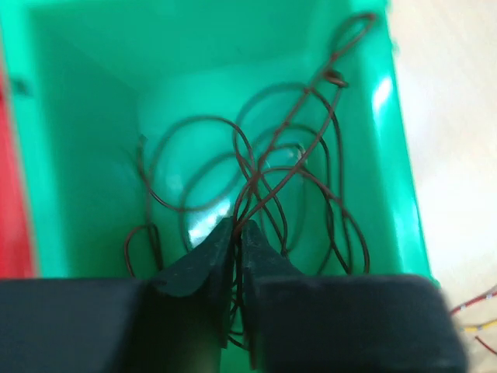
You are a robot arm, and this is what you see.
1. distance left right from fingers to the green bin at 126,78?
Probably 2.3 in to the left.
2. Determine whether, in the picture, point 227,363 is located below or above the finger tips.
Point 227,363 appears below the finger tips in the picture.
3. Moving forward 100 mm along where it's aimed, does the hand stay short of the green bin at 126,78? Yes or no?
no
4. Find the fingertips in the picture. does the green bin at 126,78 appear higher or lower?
In the picture, the green bin at 126,78 appears higher than the fingertips.
